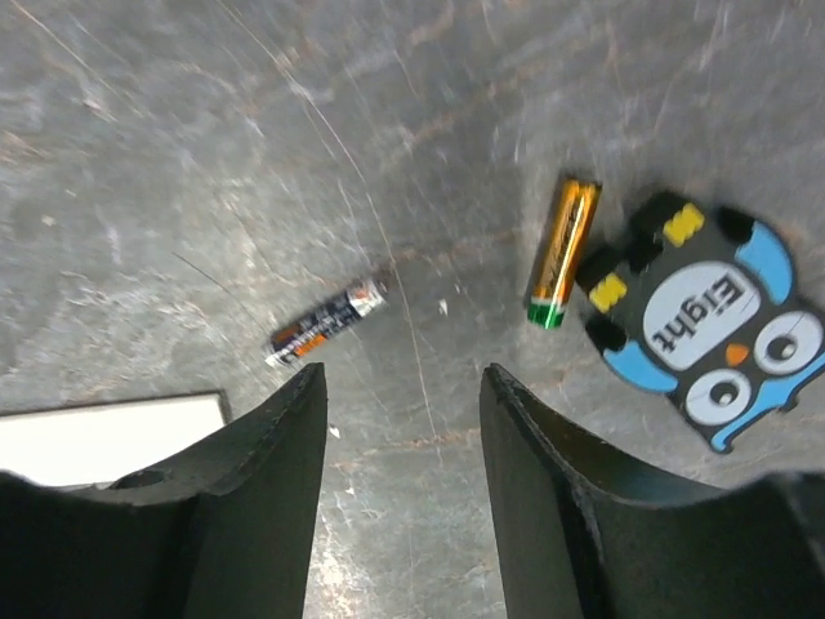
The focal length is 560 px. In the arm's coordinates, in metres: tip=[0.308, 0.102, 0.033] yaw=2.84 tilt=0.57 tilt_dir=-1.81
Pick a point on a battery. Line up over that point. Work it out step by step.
Battery: at (346, 308)
Where the gripper would land: (407, 338)
Error right in the picture ≈ -0.019 m
Error up in the picture ≈ 0.010 m
Picture right, in the arm's axes = (cos(yaw), sin(yaw)) = (cos(2.84), sin(2.84)) = (-0.955, 0.297)
Picture up, in the arm's axes = (-sin(yaw), cos(yaw)) = (-0.297, -0.955)
Move = error right × picture right + error up × picture up = -0.019 × (-0.955, 0.297) + 0.010 × (-0.297, -0.955) = (0.015, -0.015) m
Target = tip + move = (0.308, 0.102) + (0.015, -0.015) = (0.323, 0.087) m
Length of the move = √(0.015² + (-0.015)²) = 0.021 m
Lined up before moving (within 0.02 m)? 0.021 ≥ 0.02, so no
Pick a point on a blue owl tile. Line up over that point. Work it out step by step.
Blue owl tile: at (707, 329)
Where the gripper would land: (407, 338)
Error right in the picture ≈ 0.081 m
Error up in the picture ≈ 0.013 m
Picture right, in the arm's axes = (cos(yaw), sin(yaw)) = (cos(2.84), sin(2.84)) = (-0.955, 0.297)
Picture up, in the arm's axes = (-sin(yaw), cos(yaw)) = (-0.297, -0.955)
Move = error right × picture right + error up × picture up = 0.081 × (-0.955, 0.297) + 0.013 × (-0.297, -0.955) = (-0.081, 0.012) m
Target = tip + move = (0.308, 0.102) + (-0.081, 0.012) = (0.227, 0.114) m
Length of the move = √((-0.081)² + 0.012²) = 0.082 m
Lined up before moving (within 0.02 m)? 0.082 ≥ 0.02, so no
